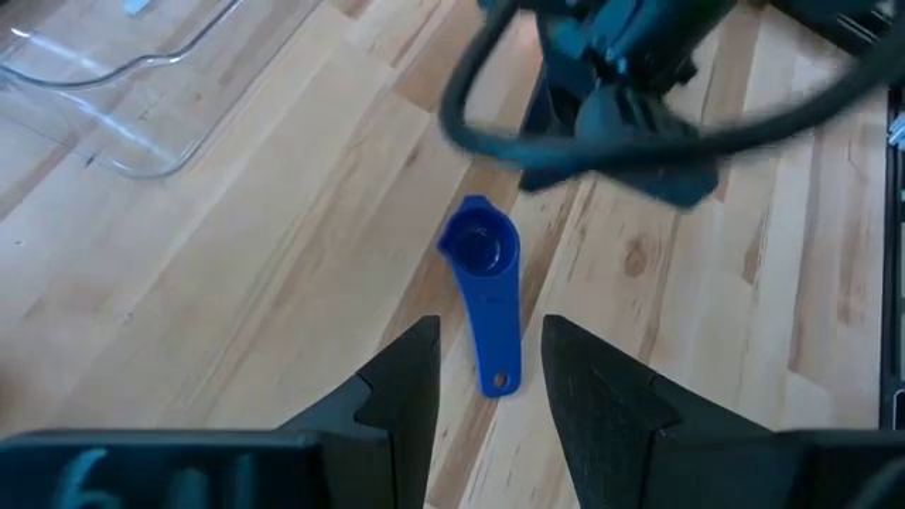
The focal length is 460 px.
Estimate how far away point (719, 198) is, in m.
0.417
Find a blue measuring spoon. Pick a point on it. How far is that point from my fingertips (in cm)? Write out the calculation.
Where the fingertips would meet: pixel (498, 338), depth ~ 11.0 cm
Blue measuring spoon: pixel (484, 276), depth ~ 30.7 cm
Forward = object depth - fingertip depth = 30.7 - 11.0 = 19.7 cm
Right of the fingertips ~ 0.9 cm
Down from the fingertips ~ -0.7 cm
Distance = sqrt(forward**2 + right**2 + down**2) = sqrt(19.7**2 + 0.9**2 + (-0.7)**2) = 19.7 cm
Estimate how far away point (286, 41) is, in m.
0.346
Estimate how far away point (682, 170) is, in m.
0.168
